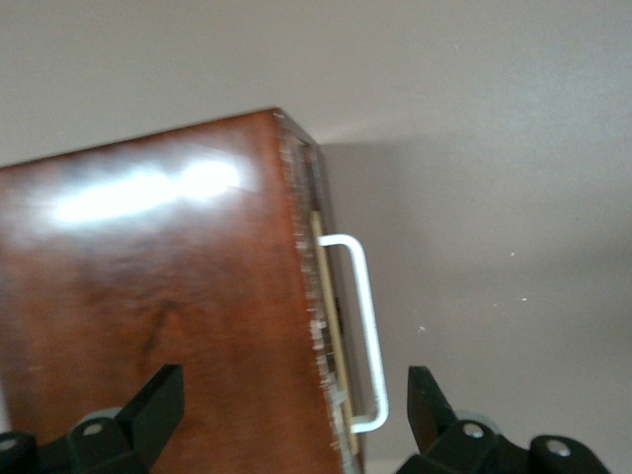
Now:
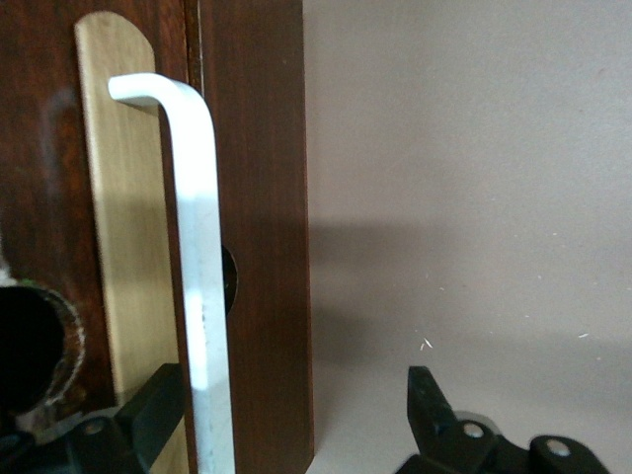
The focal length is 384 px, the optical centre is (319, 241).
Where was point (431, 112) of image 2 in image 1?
[403, 205]
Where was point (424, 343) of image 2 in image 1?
[420, 328]
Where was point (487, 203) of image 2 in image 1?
[439, 248]
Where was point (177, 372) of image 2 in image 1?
on the gripper
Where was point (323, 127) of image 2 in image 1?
[343, 219]
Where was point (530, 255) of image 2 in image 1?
[464, 270]
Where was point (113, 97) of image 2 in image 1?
[322, 244]
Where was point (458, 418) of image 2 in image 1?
on the gripper
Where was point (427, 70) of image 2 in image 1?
[397, 184]
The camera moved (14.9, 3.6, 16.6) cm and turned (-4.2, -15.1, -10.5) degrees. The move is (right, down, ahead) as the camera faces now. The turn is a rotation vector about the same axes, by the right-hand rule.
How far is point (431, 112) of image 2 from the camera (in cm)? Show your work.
Same point in image 1: (403, 205)
Lens distortion: small
With the camera's turn undone = (403, 205) rotated by (4.2, 15.1, 10.5) degrees = (528, 199)
Disparity in x = 528 - 431 = 97 px
Pixels from centre = 528 - 319 = 209 px
Depth = (focal length · move right - pixels from centre · move ahead) / disparity = (384 · 14.9 - 209 · 16.6) / 97 = (5721.6 - 3469.4) / 97 = 2252.2 / 97 = 23.2 cm
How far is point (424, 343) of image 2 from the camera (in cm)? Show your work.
Same point in image 1: (420, 328)
Lens distortion: small
With the camera's turn undone = (420, 328) rotated by (4.2, 15.1, 10.5) degrees = (518, 335)
Disparity in x = 518 - 424 = 94 px
Pixels from centre = 518 - 319 = 199 px
Depth = (focal length · move right - pixels from centre · move ahead) / disparity = (384 · 14.9 - 199 · 16.6) / 94 = (5721.6 - 3303.4) / 94 = 2418.2 / 94 = 25.7 cm
